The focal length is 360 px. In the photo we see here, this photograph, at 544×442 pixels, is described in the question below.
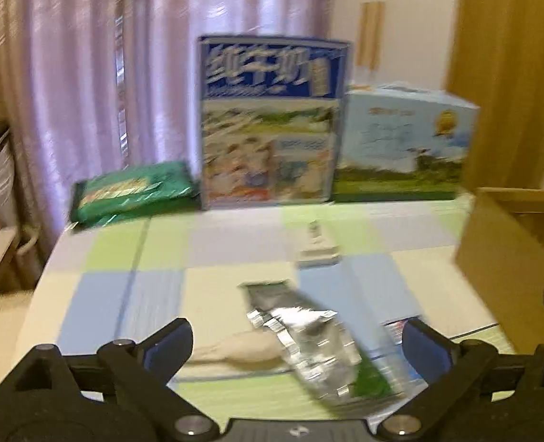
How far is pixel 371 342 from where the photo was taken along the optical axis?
1.207 ft

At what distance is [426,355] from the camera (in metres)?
0.105

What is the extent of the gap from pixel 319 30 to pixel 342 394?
4.598ft

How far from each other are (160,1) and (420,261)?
4.273 ft

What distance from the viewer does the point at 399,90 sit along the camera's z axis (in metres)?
0.577

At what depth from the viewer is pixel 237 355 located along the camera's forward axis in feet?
1.049

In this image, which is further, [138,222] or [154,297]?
[138,222]

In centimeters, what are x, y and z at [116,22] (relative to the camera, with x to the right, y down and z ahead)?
(-60.8, -76.4, 112.5)

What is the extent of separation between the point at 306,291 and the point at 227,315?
104 mm

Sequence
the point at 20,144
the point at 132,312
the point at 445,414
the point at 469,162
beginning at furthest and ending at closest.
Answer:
the point at 20,144, the point at 469,162, the point at 132,312, the point at 445,414

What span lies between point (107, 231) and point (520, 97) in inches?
38.97

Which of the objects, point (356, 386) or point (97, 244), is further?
point (97, 244)

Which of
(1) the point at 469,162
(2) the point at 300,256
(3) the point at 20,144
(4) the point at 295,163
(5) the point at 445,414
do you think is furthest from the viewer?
(3) the point at 20,144

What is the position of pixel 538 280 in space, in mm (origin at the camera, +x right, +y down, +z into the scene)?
(293, 63, 311)

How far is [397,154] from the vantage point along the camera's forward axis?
592 mm

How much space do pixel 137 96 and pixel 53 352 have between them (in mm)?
1423

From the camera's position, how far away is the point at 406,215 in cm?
60.5

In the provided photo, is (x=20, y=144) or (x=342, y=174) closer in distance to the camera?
(x=342, y=174)

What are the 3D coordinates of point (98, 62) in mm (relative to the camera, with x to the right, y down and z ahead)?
(-692, -627, 1190)

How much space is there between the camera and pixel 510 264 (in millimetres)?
359

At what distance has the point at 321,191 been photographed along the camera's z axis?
1.998 feet

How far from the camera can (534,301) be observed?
1.032 feet
